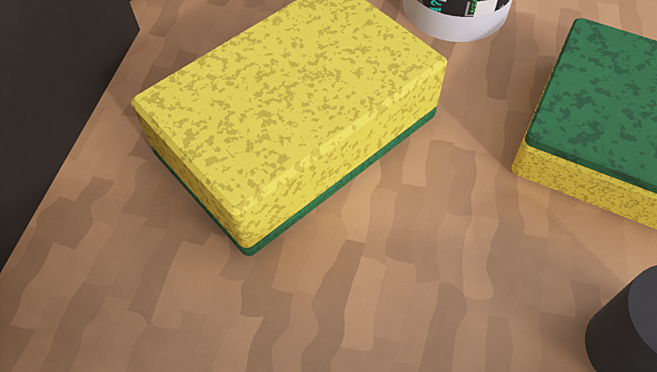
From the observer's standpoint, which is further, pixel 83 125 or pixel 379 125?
pixel 83 125

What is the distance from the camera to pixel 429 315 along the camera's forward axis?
0.200 m

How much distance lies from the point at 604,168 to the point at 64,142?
8.16 inches

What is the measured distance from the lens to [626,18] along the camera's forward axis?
0.276 m

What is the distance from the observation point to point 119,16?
10.13 inches

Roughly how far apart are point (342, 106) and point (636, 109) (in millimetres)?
109

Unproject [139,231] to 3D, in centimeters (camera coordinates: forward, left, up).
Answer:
(21.9, 7.2, -1.7)

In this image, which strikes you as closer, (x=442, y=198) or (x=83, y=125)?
(x=442, y=198)

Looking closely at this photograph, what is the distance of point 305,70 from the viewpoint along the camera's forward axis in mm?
216

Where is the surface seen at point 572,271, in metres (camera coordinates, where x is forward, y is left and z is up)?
(0.208, -0.088, -0.031)

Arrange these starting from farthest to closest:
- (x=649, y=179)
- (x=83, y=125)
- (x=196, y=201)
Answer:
(x=83, y=125)
(x=196, y=201)
(x=649, y=179)

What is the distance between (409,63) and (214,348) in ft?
0.408

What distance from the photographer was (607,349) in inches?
7.05

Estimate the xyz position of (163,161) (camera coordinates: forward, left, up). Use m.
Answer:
(0.230, 0.066, 0.010)

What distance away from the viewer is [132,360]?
0.194 meters

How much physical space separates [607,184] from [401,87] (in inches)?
3.23

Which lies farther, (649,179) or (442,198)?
(442,198)

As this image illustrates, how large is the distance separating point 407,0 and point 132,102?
138 millimetres

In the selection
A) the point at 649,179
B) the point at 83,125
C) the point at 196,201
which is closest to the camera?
the point at 649,179

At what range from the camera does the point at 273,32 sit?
0.227 meters

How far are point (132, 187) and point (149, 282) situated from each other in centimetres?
4.2

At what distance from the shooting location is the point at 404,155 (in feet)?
0.775

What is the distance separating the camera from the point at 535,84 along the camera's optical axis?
255 millimetres
